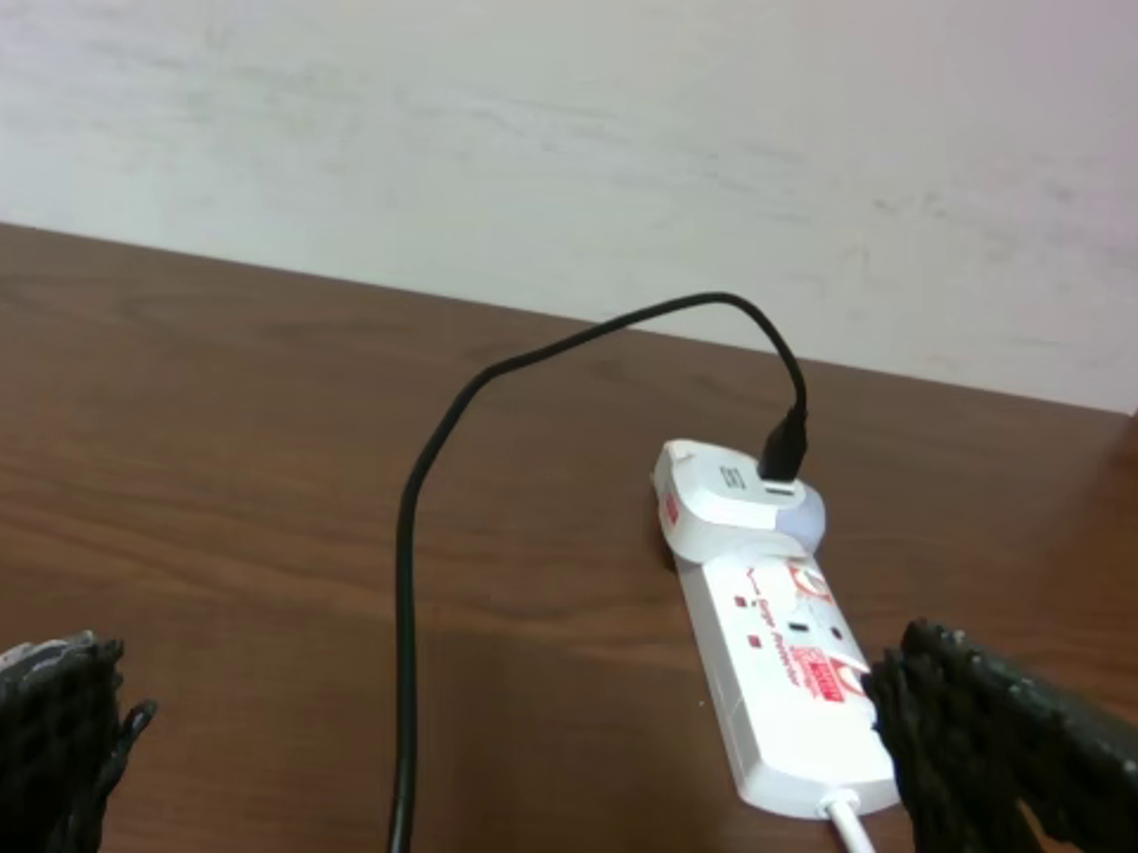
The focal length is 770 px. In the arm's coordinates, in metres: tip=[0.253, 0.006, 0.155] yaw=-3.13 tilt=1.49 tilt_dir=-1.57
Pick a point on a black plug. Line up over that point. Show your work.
Black plug: pixel (783, 453)
Going straight down, the gripper lands: below the picture
Error right in the picture ≈ 0.145 m
Error up in the picture ≈ 0.228 m
Picture right, in the arm's axes = (cos(yaw), sin(yaw)) = (cos(-3.13), sin(-3.13)) = (-1.000, -0.012)
Picture up, in the arm's axes = (-sin(yaw), cos(yaw)) = (0.012, -1.000)
Move = error right × picture right + error up × picture up = 0.145 × (-1.000, -0.012) + 0.228 × (0.012, -1.000) = (-0.142, -0.230) m
New position = tip + move = (0.253, 0.006) + (-0.142, -0.230) = (0.111, -0.224) m
Distance to move = √((-0.142)² + (-0.230)²) = 0.270 m
Lined up before the move (within 0.02 m)? 0.270 ≥ 0.02, so no
